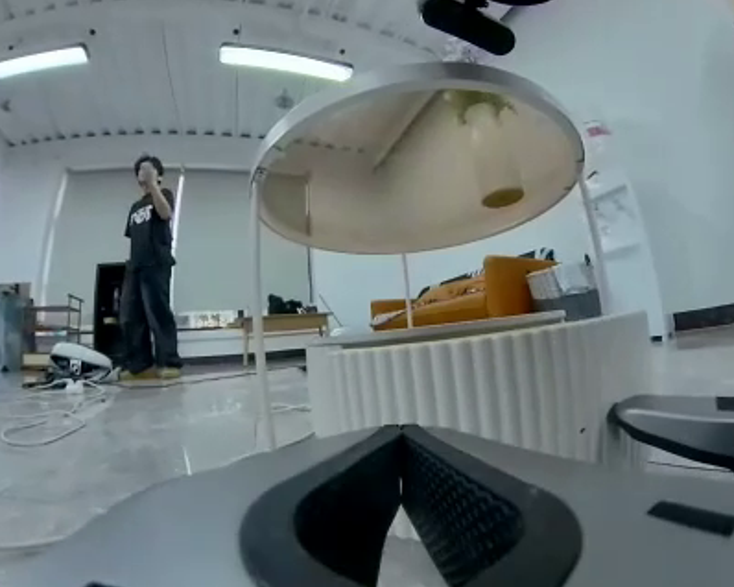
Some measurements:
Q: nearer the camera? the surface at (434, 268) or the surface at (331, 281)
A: the surface at (434, 268)
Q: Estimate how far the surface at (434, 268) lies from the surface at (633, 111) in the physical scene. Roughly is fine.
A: 2.2 m
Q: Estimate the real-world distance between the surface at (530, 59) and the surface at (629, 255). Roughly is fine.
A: 1.8 m
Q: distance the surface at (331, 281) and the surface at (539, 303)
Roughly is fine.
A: 2.7 m
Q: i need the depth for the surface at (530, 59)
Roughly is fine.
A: 1.6 m
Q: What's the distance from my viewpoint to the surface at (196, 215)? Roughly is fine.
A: 3.3 m
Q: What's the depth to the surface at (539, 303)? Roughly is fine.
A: 1.2 m
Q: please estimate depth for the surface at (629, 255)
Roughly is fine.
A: 1.0 m
